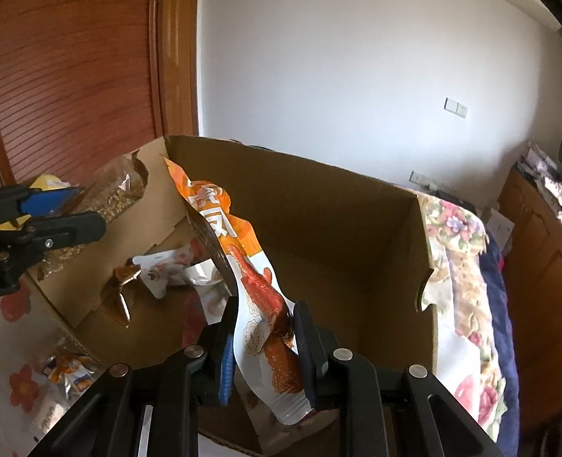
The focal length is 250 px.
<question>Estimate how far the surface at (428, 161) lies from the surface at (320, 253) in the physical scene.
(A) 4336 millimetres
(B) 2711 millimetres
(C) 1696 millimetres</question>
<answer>(C) 1696 millimetres</answer>
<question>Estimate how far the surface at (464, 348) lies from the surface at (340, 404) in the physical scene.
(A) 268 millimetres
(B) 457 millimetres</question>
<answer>(A) 268 millimetres</answer>
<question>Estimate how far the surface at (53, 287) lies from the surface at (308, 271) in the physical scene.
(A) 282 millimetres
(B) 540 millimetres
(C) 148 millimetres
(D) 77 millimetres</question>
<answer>(A) 282 millimetres</answer>
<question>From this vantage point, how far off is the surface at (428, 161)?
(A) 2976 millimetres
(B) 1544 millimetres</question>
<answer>(B) 1544 millimetres</answer>
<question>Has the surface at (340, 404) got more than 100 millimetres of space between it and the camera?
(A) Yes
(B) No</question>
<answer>(B) No</answer>
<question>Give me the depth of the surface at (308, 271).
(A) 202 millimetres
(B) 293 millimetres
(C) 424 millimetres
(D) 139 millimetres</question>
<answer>(B) 293 millimetres</answer>
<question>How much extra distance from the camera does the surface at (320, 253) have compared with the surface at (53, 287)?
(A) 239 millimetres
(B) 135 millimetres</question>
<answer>(B) 135 millimetres</answer>
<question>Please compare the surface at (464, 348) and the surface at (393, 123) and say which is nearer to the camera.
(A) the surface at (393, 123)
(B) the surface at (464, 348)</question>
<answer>(B) the surface at (464, 348)</answer>
